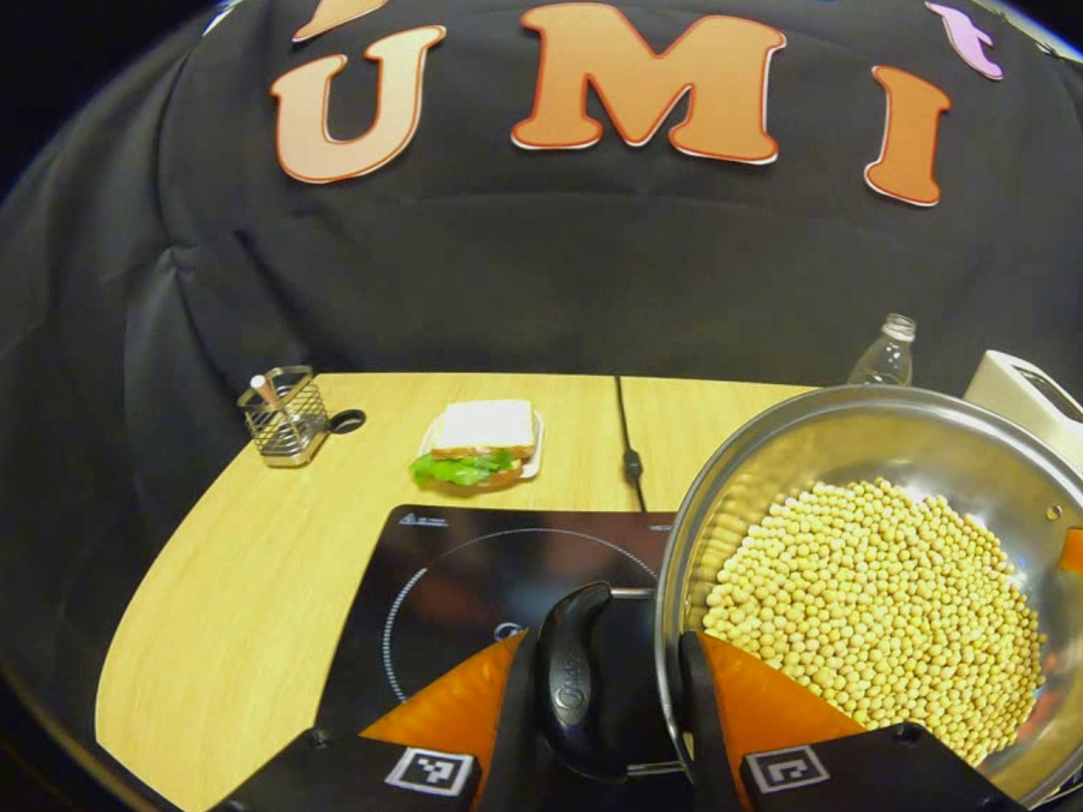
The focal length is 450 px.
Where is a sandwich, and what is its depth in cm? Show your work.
Location: (480, 445)
Opposite edges: (428, 444), (534, 444)
Span in pixels = 534 − 428 = 106 px
Real span ≈ 11.1 cm
Depth = focal length × real span / span in pixels = 450 × 11.1 / 106 = 47.1 cm
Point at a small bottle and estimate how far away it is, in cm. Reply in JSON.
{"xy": [881, 367], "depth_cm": 36.1}
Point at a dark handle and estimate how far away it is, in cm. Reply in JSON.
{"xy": [562, 654], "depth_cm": 12.0}
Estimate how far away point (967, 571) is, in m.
0.18
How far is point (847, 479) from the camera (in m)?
0.24
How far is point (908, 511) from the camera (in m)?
0.23
